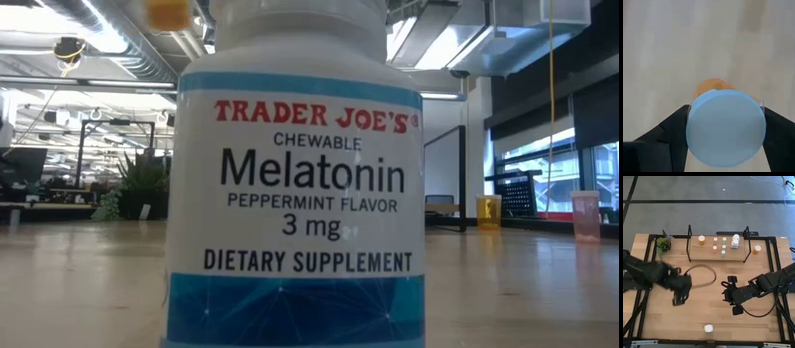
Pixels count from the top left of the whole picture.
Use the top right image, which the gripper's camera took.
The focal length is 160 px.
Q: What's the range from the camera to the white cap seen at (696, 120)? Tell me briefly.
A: In this image, the depth of the white cap seen at (696, 120) is roughly 0.082 m.
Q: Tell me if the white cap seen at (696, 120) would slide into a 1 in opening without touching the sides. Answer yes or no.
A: No.
